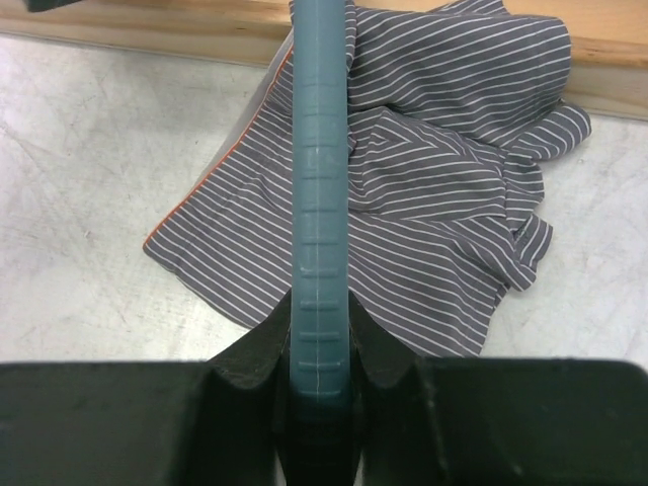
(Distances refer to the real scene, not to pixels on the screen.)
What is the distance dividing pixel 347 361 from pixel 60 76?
0.379 meters

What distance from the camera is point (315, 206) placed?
71 mm

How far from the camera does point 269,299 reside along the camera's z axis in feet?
0.863

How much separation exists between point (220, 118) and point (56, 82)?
0.504 feet

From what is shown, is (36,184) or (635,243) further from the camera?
(36,184)

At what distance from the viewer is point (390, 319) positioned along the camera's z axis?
238 mm

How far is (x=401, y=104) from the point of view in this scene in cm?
27.1

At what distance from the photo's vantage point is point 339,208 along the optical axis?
0.072 m

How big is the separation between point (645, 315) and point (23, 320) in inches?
16.48

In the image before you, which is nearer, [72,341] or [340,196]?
[340,196]

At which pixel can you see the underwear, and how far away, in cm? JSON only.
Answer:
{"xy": [435, 192], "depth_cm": 25.5}

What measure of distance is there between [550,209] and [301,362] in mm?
247

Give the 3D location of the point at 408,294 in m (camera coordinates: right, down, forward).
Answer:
(0.053, 0.032, 0.243)

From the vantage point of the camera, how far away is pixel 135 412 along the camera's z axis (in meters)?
0.033

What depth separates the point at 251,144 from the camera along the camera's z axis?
29.2cm

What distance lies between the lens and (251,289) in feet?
0.875

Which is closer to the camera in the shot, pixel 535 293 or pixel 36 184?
pixel 535 293

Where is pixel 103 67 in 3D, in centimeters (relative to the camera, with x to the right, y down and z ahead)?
(-18.3, -14.6, 33.1)
